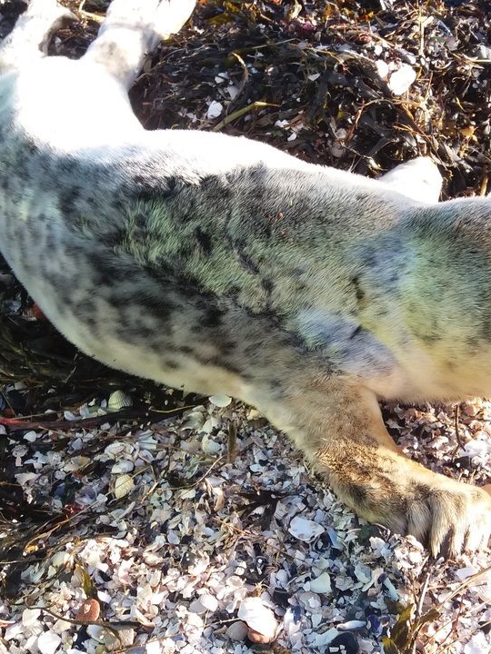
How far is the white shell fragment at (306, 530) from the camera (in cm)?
65.3
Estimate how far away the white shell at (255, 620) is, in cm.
59.9
